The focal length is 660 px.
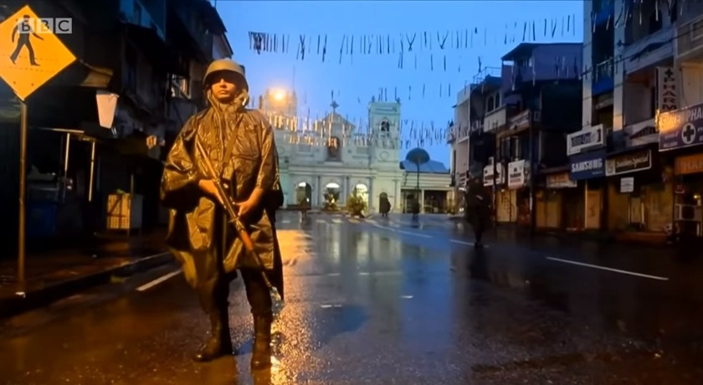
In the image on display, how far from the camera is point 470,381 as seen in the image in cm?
431

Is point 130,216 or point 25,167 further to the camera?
point 130,216

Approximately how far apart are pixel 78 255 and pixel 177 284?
358cm

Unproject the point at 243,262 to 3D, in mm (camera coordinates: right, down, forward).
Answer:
(-733, 476, 4473)

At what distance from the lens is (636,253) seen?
16.3 m

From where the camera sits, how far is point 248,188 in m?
4.54

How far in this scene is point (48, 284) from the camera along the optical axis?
8.22 m

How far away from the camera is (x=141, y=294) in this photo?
8594mm

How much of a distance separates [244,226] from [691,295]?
20.7ft

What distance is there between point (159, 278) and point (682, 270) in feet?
29.4

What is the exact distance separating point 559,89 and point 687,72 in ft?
44.1

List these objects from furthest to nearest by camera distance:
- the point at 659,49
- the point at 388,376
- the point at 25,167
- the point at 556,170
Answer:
the point at 556,170 > the point at 659,49 > the point at 25,167 > the point at 388,376

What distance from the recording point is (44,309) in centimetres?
745

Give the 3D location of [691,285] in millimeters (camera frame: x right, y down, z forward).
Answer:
(4777, 1310, 9219)

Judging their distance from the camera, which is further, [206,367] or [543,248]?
[543,248]

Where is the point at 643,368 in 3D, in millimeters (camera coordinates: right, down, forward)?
(2052, 1236, 4605)

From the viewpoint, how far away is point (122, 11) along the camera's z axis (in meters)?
17.6

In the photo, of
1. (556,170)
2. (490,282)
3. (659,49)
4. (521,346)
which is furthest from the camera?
(556,170)

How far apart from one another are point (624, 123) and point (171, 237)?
23709 mm

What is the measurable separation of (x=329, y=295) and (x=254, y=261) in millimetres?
3831

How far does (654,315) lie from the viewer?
22.0 ft

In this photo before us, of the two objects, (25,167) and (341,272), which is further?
(341,272)

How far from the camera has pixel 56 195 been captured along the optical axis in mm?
13164
